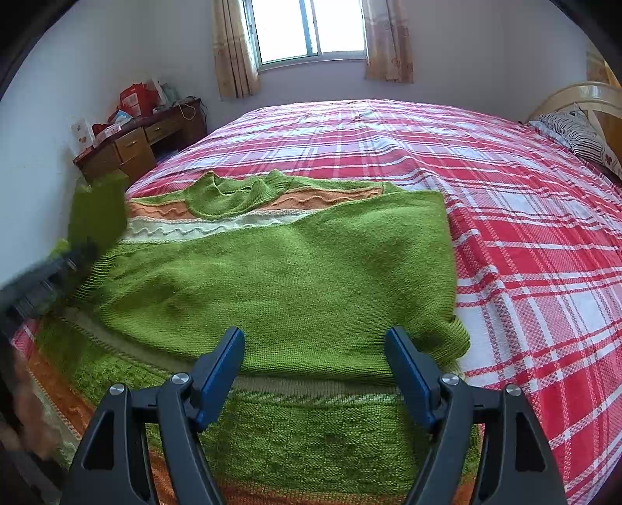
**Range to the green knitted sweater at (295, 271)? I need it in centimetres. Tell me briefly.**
Around 15.5 cm.

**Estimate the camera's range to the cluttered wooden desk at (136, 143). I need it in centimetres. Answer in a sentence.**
I'd say 112.5 cm.

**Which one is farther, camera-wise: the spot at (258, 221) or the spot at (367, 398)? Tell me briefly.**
Probably the spot at (258, 221).

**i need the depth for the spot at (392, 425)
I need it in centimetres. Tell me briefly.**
Looks like 8.3 cm.

